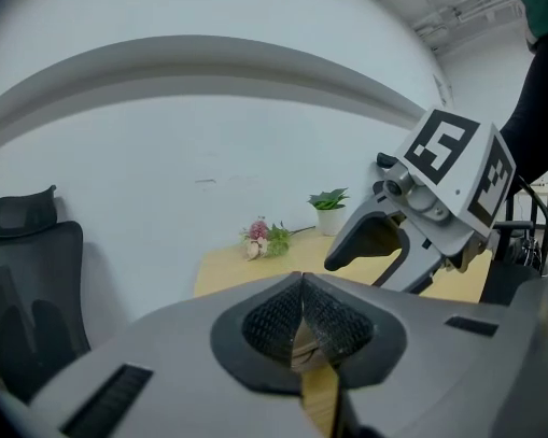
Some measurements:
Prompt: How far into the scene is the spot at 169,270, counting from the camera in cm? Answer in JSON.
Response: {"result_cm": 55.6}

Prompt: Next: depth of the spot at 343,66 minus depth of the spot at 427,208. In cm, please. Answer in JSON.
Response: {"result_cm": 40.4}

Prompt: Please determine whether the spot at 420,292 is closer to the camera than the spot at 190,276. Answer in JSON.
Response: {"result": true}

